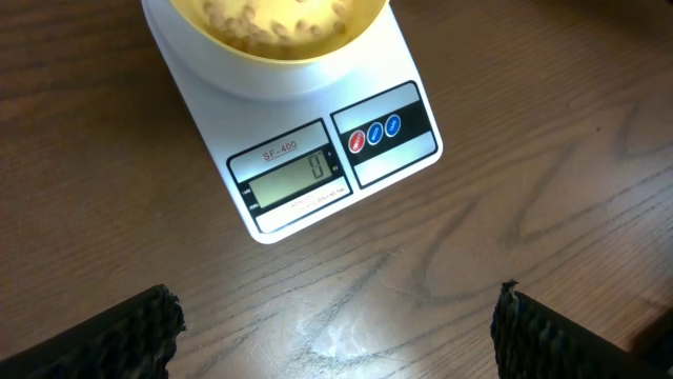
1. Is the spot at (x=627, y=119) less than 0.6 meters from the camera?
yes
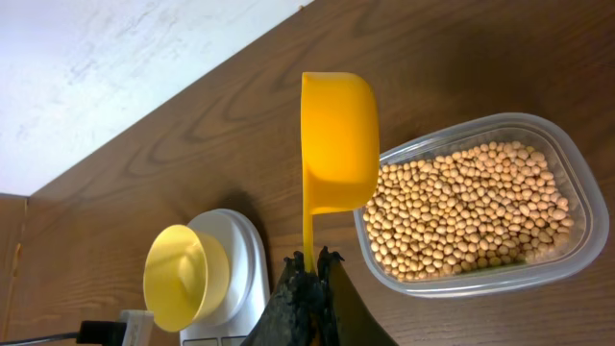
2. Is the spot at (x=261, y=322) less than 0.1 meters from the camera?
yes
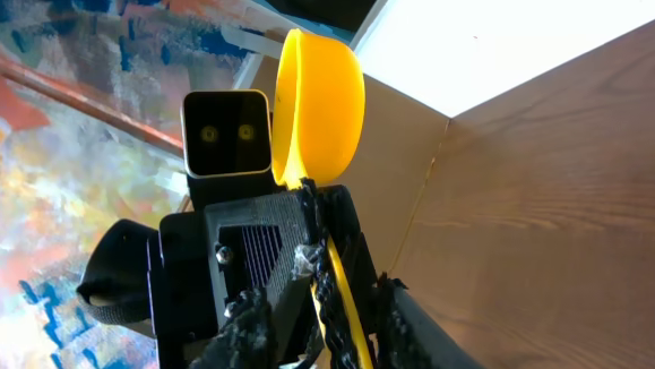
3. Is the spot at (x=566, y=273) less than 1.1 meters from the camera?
yes
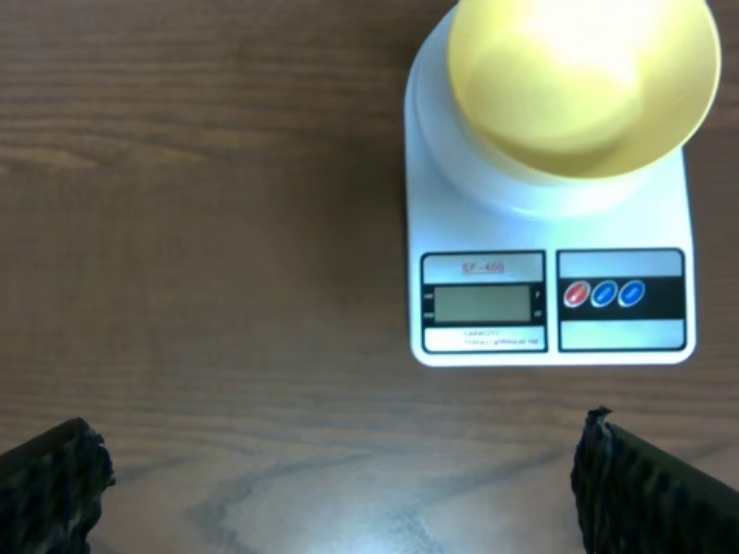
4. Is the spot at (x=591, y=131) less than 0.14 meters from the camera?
no
